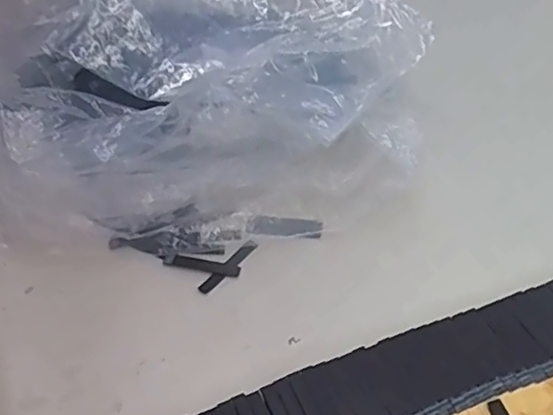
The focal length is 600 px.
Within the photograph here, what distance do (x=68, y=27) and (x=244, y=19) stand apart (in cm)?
16.5

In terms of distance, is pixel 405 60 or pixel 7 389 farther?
pixel 405 60

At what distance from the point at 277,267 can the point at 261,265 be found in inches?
0.54

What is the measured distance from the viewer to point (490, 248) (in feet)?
1.46

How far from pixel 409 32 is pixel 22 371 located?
1.376ft

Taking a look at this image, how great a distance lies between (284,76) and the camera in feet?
1.66

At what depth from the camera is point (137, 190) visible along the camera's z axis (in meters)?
0.46

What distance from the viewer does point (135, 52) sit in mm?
569

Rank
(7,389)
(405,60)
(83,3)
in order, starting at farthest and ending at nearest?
1. (83,3)
2. (405,60)
3. (7,389)

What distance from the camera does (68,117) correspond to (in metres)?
0.51

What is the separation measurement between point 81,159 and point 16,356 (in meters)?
0.15

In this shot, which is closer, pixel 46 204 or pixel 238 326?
pixel 238 326

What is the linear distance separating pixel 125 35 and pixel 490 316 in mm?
402

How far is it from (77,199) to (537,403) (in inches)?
13.66

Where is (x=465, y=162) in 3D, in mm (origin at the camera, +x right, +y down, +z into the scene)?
(152, -35, 486)

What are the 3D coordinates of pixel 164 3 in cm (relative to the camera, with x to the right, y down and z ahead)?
(-11.0, -20.0, 60.7)

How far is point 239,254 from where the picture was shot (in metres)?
0.47

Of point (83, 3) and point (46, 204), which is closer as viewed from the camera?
point (46, 204)

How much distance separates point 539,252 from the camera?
0.44 meters

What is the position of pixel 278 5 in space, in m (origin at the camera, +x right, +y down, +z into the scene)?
(0.002, -0.199, 0.610)

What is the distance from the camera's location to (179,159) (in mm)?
445

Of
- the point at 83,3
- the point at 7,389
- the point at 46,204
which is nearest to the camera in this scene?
the point at 7,389

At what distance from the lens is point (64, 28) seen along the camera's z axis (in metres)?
0.57
